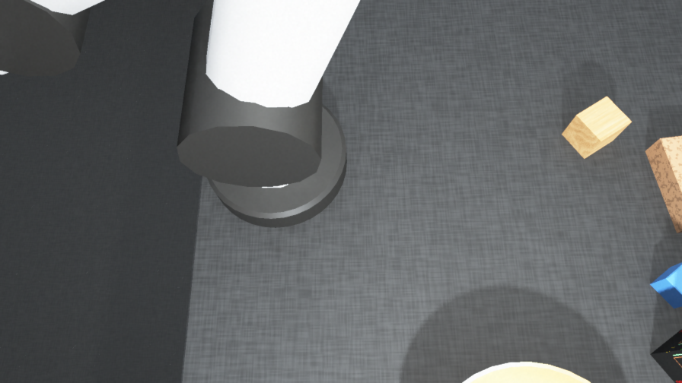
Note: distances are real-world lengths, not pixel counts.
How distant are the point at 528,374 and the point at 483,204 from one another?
0.529 feet

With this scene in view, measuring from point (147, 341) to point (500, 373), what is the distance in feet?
3.430

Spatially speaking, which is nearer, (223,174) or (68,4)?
(68,4)

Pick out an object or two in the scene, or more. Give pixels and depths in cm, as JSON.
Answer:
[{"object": "block", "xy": [596, 127], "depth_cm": 47.7}]

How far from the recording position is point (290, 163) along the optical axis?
1.248 feet

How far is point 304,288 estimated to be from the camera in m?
0.468

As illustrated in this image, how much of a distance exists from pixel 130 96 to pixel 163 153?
227mm

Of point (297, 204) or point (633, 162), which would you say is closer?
point (297, 204)

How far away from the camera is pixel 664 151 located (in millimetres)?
478

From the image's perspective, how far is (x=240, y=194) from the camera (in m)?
0.467

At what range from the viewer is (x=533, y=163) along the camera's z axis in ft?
1.663

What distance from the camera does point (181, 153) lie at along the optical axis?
14.37 inches

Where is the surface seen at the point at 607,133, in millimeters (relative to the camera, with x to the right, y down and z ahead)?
(250, -54, 474)

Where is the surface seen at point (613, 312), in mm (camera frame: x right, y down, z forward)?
(242, 108, 450)

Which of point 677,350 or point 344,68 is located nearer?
point 677,350

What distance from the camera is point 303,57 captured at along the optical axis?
0.292 m

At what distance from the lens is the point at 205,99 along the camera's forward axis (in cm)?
34.2

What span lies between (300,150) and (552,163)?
0.922ft
